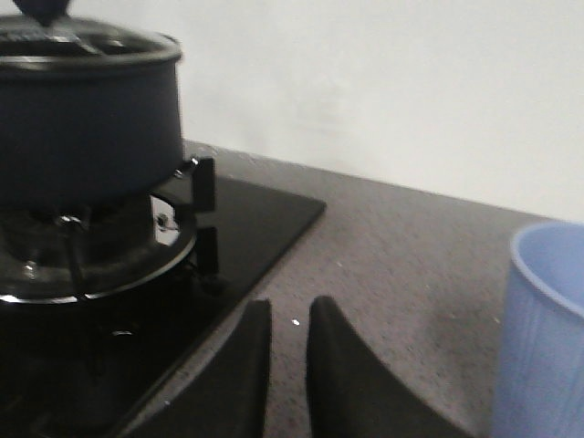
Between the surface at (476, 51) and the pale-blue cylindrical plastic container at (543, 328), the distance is 34.6 centimeters.
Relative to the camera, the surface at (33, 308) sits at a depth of 28.3 centimeters.
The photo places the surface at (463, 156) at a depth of 47.6 centimeters.
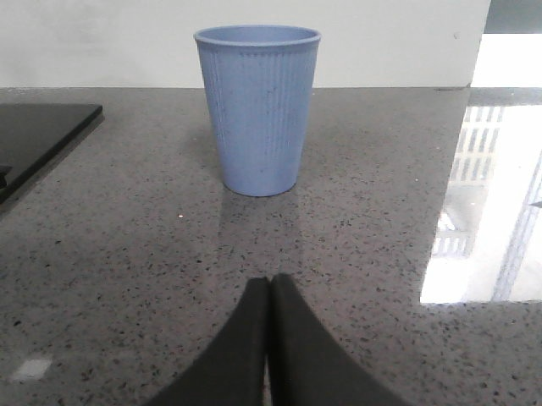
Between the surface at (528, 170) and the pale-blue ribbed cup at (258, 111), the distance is 23.8 centimeters.
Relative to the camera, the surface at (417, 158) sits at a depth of 36.3 centimeters.
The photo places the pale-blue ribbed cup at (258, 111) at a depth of 25.6 centimeters.
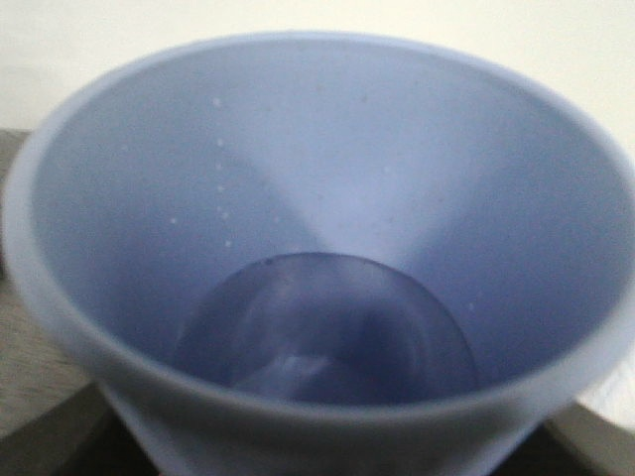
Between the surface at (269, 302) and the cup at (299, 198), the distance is 3.0 centimeters.
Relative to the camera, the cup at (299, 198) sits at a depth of 11.0 centimeters.
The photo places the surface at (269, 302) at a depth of 12.3 centimeters.
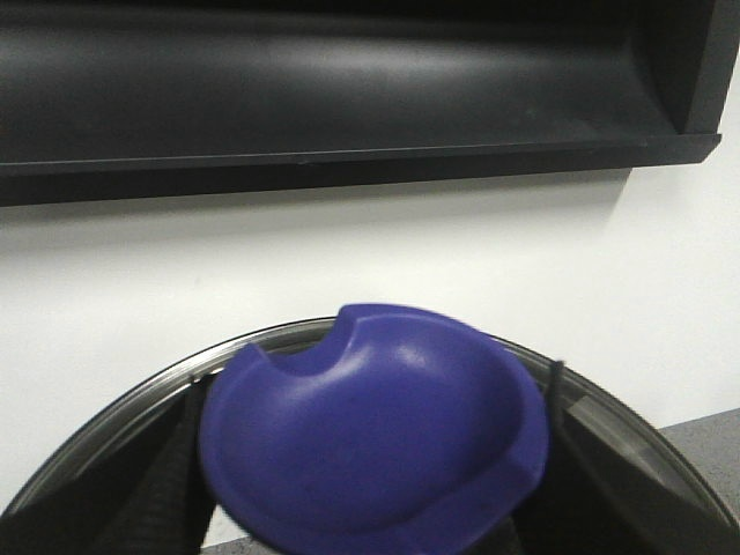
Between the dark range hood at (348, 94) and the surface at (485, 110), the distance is 9.9 centimeters.
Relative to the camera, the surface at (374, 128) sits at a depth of 36.4 centimeters.
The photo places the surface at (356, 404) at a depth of 9.7 centimeters.
